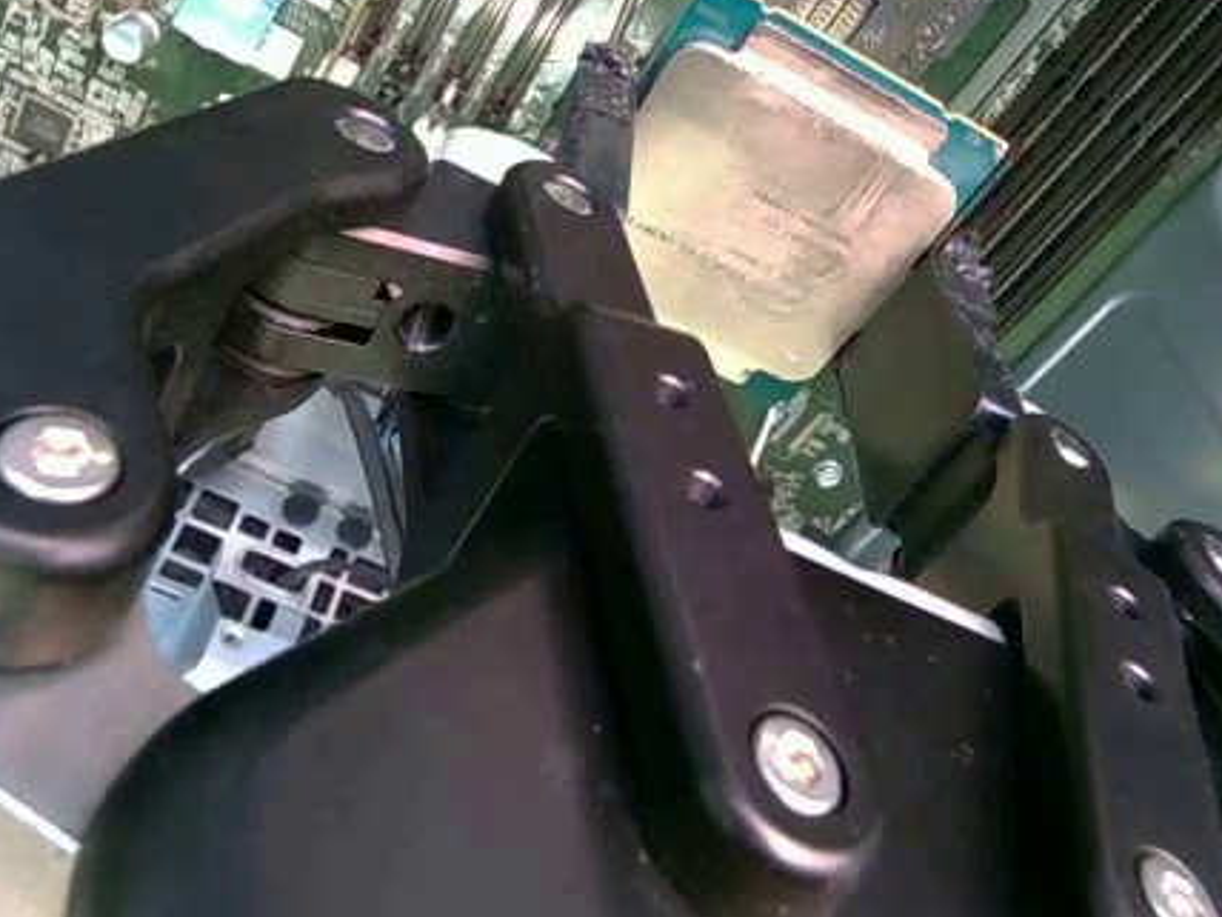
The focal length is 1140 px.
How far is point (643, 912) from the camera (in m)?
0.06
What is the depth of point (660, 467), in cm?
7.7
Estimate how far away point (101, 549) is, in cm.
5.8
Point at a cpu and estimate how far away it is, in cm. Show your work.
Location: (806, 172)
Edges: (635, 114), (901, 281)
Apparent size = sqrt((901 - 635)^2 + (281 - 114)^2) = 314 px
True size: about 4.2 cm
Distance from the camera = focal length * true size / apparent size = 1140 * 4.2 / 314 = 15.2 cm
